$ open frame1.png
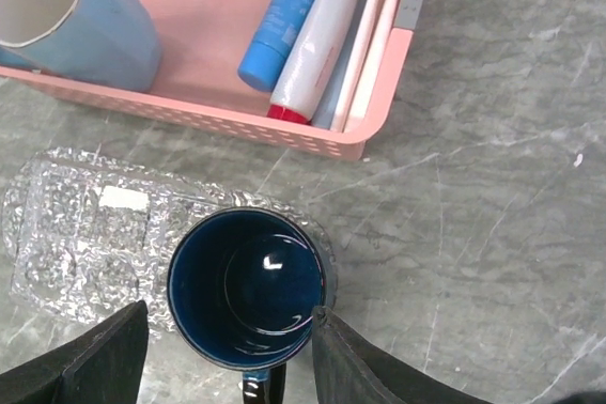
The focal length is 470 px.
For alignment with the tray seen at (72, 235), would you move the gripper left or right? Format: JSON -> {"answer": "left"}
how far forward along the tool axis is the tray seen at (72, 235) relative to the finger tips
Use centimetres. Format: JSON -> {"answer_cm": 11.0}
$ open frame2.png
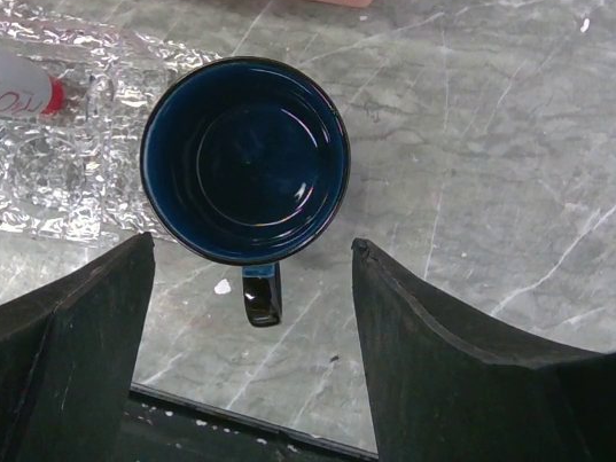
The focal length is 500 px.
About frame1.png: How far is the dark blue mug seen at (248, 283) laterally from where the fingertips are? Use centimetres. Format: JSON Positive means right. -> {"right_cm": 0.8}
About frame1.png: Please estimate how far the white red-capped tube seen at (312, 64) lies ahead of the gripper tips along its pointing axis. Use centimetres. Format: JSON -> {"answer_cm": 20.9}
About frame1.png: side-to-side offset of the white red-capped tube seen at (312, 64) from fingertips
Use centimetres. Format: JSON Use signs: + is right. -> {"right_cm": 4.9}
